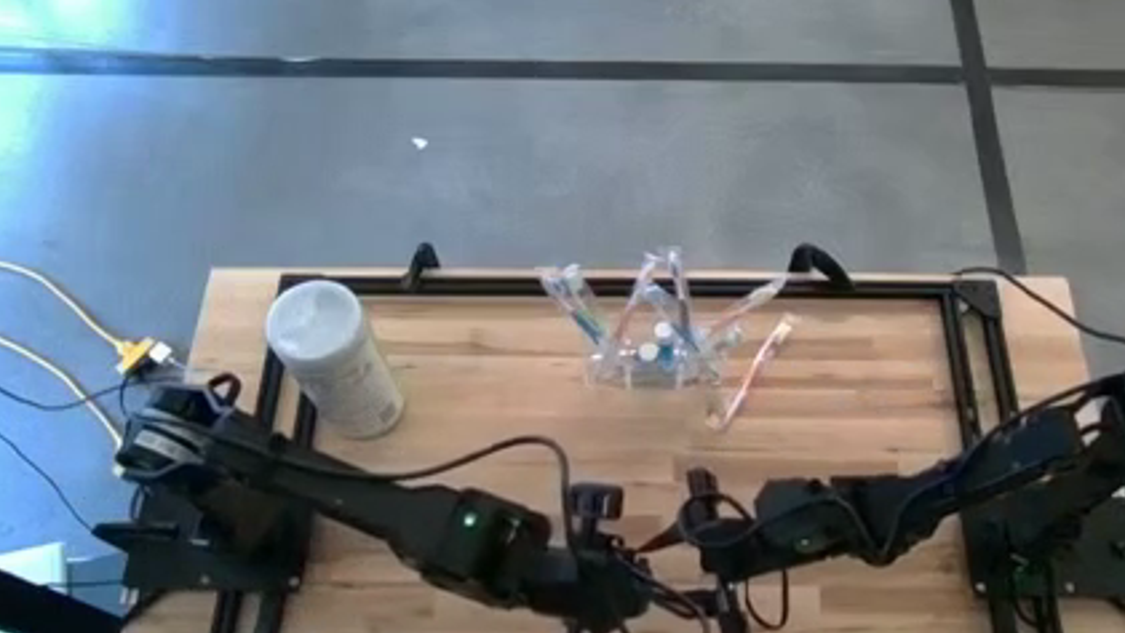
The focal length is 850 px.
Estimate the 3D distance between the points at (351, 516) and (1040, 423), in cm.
55.7
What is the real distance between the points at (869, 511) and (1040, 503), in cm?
21.0
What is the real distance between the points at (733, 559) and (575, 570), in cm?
21.9
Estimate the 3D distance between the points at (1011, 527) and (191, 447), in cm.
81.5
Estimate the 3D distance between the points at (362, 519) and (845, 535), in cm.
43.7
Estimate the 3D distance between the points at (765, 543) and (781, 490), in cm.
8.5
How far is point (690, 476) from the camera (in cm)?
88.2
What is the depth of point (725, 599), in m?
0.86
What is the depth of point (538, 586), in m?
0.66
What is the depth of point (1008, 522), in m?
0.93
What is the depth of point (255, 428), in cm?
64.3
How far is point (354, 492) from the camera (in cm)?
64.8
